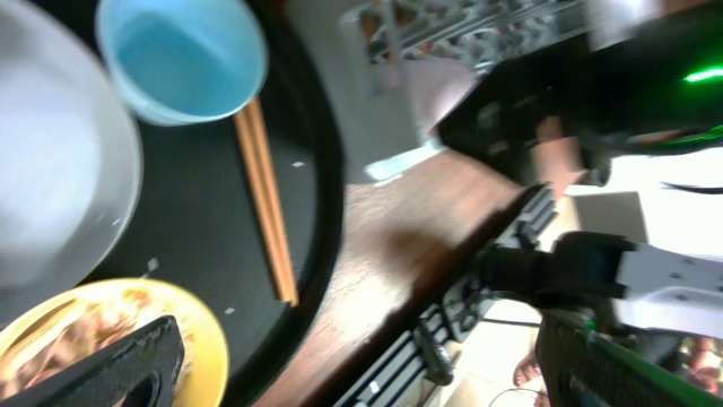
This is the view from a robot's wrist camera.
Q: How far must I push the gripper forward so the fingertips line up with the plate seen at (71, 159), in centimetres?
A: 14.1 cm
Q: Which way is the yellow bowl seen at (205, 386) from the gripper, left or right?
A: left
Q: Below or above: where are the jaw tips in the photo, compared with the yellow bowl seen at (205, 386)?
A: above
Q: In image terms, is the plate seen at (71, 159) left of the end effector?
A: yes
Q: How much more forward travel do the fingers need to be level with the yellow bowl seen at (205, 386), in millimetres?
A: 91 mm
